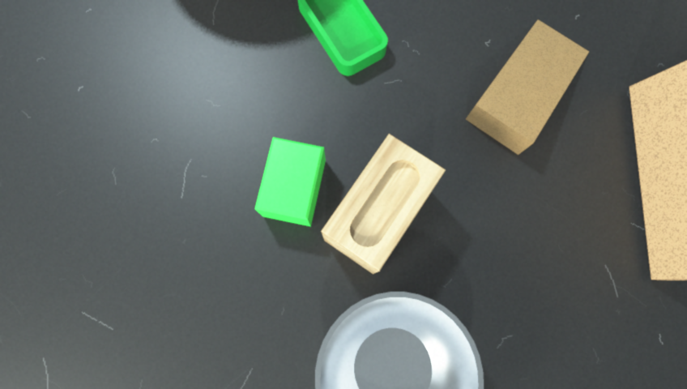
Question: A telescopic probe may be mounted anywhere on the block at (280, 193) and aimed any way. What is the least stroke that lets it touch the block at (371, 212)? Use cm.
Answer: 1.3

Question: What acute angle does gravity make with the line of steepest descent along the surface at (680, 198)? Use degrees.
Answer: 18

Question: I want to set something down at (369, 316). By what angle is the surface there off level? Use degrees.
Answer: 52

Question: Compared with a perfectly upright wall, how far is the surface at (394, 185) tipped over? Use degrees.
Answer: 90

